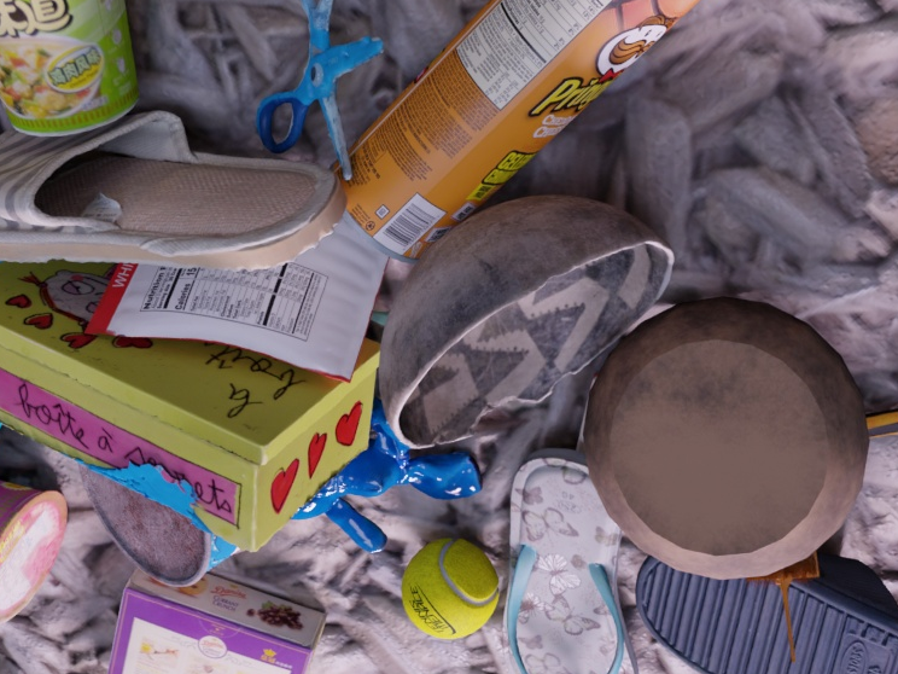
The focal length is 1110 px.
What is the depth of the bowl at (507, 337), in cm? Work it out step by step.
Edges: (388, 424), (643, 224)
Physical span ≈ 17.7 cm
Apparent span = √((643 - 388)² + (424 - 224)²) = 324 px
Distance from the camera = focal length × physical span / apparent span = 1110 × 17.7 / 324 = 60.6 cm
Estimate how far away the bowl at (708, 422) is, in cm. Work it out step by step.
Edges: (581, 438), (868, 438)
Physical span ≈ 16.1 cm
Apparent span = 868 - 581 = 287 px
Distance from the camera = focal length × physical span / apparent span = 1110 × 16.1 / 287 = 62.3 cm
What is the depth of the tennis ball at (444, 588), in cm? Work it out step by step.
Edges: (450, 538), (450, 639)
Physical span ≈ 6.8 cm
Apparent span = 639 - 538 = 101 px
Distance from the camera = focal length × physical span / apparent span = 1110 × 6.8 / 101 = 74.7 cm
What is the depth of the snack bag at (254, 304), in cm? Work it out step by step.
Edges: (121, 264), (372, 310)
Physical span ≈ 14.2 cm
Apparent span = √((372 - 121)² + (310 - 264)²) = 255 px
Distance from the camera = focal length × physical span / apparent span = 1110 × 14.2 / 255 = 61.8 cm
